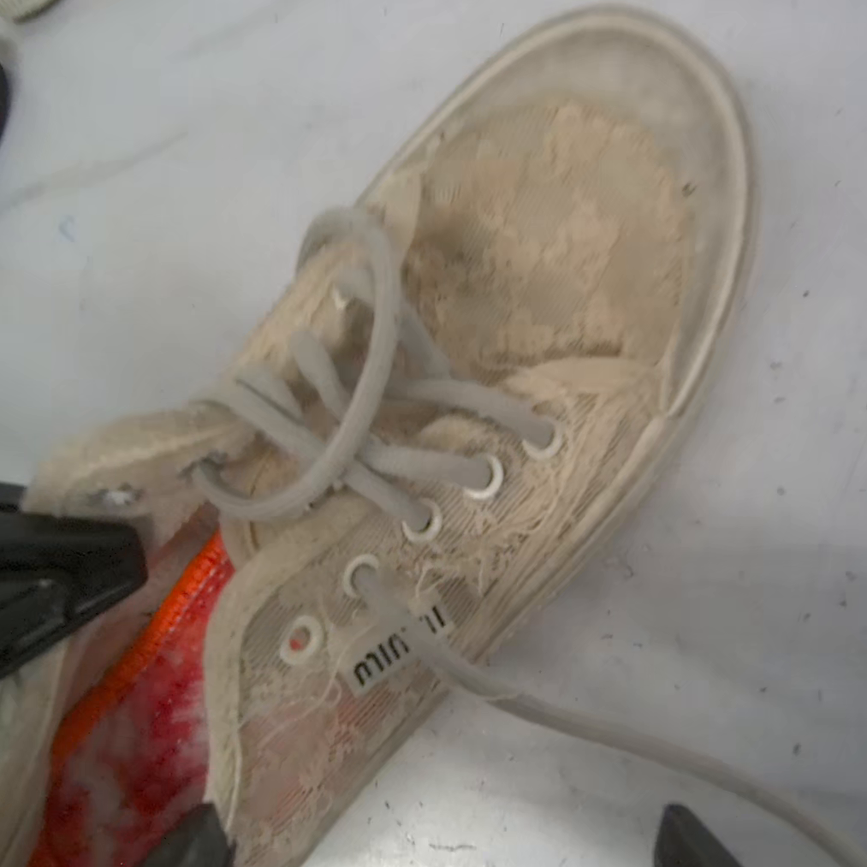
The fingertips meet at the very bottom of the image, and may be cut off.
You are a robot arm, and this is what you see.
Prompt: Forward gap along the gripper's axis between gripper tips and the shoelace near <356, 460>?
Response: It's 4.5 centimeters.

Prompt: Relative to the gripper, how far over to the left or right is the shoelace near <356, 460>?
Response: Roughly 1.8 centimeters left for the shoelace near <356, 460>.

